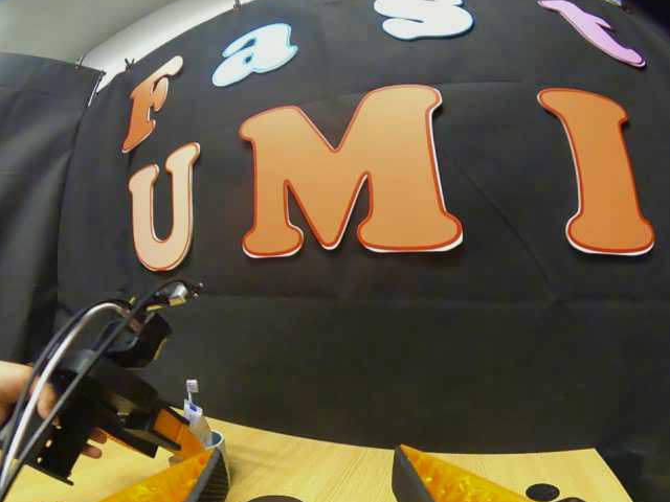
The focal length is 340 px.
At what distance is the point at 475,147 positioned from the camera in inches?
16.35

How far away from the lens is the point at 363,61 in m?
0.491

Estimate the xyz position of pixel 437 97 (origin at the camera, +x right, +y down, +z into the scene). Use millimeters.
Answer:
(153, -264, 436)

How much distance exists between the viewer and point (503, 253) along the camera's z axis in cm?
40.3

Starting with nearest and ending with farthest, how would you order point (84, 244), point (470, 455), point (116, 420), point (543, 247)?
point (116, 420), point (543, 247), point (470, 455), point (84, 244)

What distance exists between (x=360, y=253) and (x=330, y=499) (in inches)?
15.55

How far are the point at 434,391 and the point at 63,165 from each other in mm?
1187

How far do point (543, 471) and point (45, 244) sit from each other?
1289 millimetres

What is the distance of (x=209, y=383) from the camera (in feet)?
1.976

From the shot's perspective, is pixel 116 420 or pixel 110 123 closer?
pixel 116 420

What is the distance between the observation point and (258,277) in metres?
0.553

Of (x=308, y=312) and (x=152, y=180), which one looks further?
(x=152, y=180)

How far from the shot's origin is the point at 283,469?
0.411 metres

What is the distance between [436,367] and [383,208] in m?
0.265

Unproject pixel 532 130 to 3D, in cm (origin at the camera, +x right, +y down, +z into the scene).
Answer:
(27.4, -20.4, 38.2)

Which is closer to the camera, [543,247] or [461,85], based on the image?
[543,247]

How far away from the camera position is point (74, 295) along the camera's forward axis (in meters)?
0.735

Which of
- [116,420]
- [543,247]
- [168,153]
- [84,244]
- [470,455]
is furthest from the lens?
[84,244]

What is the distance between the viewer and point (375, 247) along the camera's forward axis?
46.9 cm

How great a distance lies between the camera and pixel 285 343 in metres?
0.533

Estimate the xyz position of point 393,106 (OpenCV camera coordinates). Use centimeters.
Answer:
(9.1, -25.2, 46.2)

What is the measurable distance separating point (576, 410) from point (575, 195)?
0.346 meters

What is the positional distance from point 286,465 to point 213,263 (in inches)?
16.84
